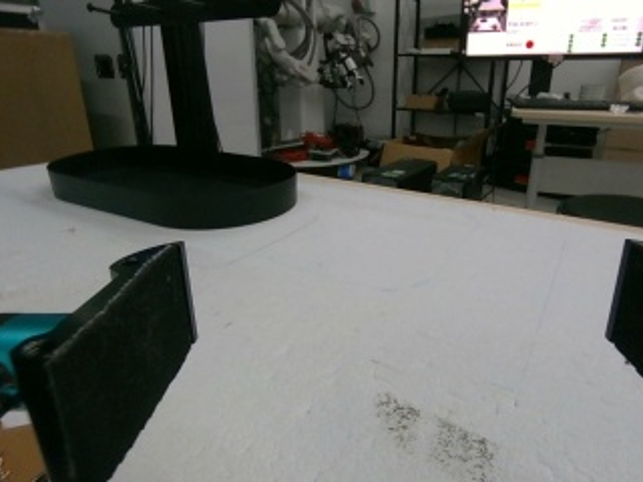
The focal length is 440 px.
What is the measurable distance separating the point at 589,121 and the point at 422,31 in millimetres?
2204

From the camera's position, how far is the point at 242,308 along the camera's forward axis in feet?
0.851

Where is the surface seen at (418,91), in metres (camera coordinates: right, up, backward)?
(0.738, 1.130, -3.243)

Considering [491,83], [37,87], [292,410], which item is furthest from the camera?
[491,83]

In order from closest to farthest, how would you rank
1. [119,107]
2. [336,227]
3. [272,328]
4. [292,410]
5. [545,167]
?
[292,410] → [272,328] → [336,227] → [545,167] → [119,107]

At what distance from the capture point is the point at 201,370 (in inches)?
8.22

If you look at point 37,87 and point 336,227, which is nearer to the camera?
point 336,227

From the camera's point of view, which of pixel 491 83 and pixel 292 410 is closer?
pixel 292 410

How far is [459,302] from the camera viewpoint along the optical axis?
25.6 cm

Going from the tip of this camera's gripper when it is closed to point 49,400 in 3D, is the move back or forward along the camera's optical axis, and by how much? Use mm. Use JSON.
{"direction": "back", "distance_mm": 55}

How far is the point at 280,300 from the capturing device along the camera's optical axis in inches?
10.47

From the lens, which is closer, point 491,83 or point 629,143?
point 629,143

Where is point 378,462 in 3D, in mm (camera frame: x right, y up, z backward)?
(21, -80, -156)

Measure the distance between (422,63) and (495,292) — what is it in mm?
3245

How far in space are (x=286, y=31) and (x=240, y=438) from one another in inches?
116.88

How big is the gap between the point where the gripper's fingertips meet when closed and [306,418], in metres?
0.096

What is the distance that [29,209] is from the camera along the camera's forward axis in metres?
0.447

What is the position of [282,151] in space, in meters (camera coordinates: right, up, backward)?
(-0.259, 0.606, -2.987)

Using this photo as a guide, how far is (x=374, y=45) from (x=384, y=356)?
336.7 centimetres

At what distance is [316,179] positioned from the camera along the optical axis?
528 millimetres

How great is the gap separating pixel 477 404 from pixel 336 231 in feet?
0.691

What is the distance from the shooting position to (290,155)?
2.972 m

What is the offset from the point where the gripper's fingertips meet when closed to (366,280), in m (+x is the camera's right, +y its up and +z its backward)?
(0.013, -0.019, -0.174)

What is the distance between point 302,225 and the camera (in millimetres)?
384

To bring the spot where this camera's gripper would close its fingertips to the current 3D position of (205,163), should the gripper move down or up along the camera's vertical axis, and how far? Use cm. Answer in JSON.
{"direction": "up", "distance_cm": 10.1}

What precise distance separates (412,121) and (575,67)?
1.139 m

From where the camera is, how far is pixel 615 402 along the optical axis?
0.575 feet
